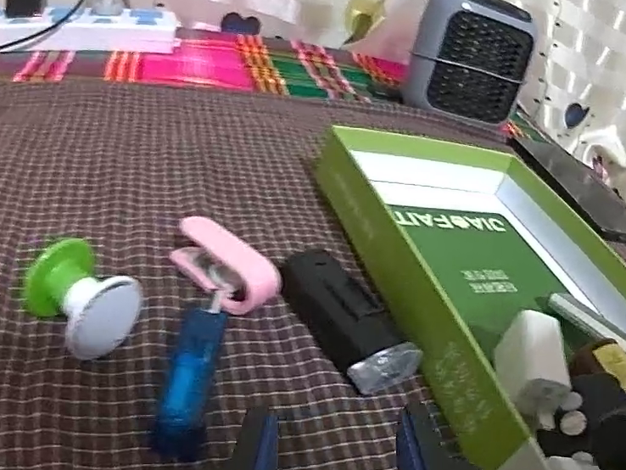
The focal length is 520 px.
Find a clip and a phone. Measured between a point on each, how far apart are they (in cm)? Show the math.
Clip: pixel (217, 254), depth ≈ 20.3 cm
Phone: pixel (567, 174), depth ≈ 45.4 cm
Difference across the image ≈ 28.5 cm
Depth difference = 45.4 - 20.3 = 25.1 cm
Total distance = sqrt(difference across the image^2 + depth difference^2) = sqrt(28.5^2 + 25.1^2) = 38.0 cm
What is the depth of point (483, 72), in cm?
44.1
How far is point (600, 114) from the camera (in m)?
0.713
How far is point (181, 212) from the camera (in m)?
0.254
